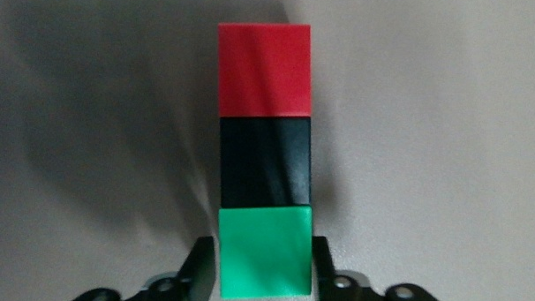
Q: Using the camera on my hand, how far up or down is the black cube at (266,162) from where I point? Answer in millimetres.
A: Up: 51 mm.
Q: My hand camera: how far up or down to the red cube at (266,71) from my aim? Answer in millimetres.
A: Up: 85 mm.
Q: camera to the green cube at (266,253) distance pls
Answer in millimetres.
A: Around 128 mm.
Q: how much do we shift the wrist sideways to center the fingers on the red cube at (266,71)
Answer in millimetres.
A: Right: 4 mm.
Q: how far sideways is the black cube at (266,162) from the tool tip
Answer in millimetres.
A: Right: 4 mm.
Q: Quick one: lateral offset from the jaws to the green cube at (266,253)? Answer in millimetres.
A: Right: 4 mm.
